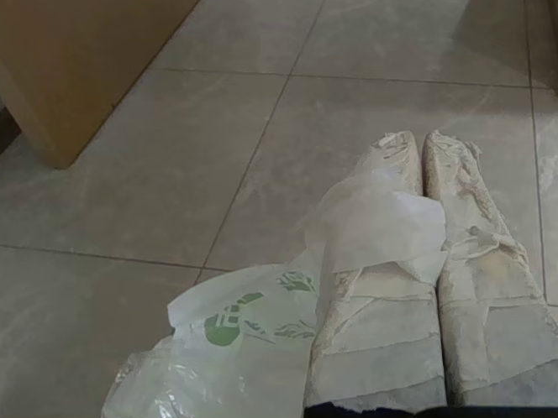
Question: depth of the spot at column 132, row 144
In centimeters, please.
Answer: About 130.9 cm from the camera.

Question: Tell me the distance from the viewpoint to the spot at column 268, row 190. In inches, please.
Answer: It's roughly 44.8 in from the lens.

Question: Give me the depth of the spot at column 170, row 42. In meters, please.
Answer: Around 1.595 m.

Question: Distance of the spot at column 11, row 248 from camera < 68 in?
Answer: Yes

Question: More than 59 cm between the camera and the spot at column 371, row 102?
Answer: Yes

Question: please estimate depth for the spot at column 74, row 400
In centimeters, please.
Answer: Somewhere near 90.5 cm.

